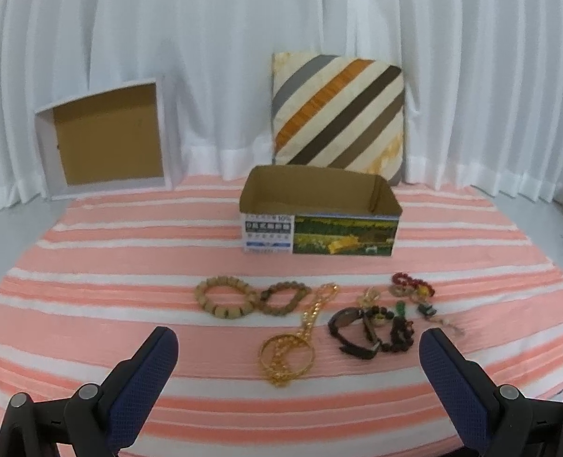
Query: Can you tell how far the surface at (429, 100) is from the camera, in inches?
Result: 28.8 inches.
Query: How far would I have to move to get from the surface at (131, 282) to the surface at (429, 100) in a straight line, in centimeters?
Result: 89.4 centimeters.
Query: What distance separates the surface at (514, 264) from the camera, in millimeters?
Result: 493 millimeters.
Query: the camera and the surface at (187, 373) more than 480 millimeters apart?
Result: No.
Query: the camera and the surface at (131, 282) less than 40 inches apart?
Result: Yes.
